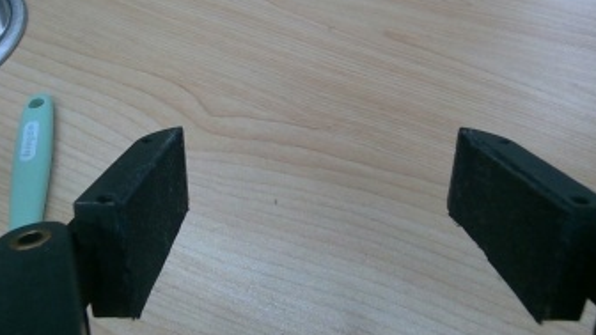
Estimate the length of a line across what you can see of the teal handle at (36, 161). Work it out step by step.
Actual span ~ 1.7 cm
Edges: (13, 159), (50, 163)
Span in the image = sqrt((50 - 13)**2 + (163 - 159)**2) = 37 px
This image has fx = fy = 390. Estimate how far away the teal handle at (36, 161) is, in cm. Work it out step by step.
Distance from the camera = focal length * actual span / span in the image = 390 * 1.7 / 37 = 17.9 cm
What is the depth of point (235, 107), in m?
0.215
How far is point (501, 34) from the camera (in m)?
0.254
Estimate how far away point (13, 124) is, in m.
0.206
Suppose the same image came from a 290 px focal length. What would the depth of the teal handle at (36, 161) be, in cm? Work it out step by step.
Distance from the camera = focal length * actual span / span in the image = 290 * 1.7 / 37 = 13.3 cm
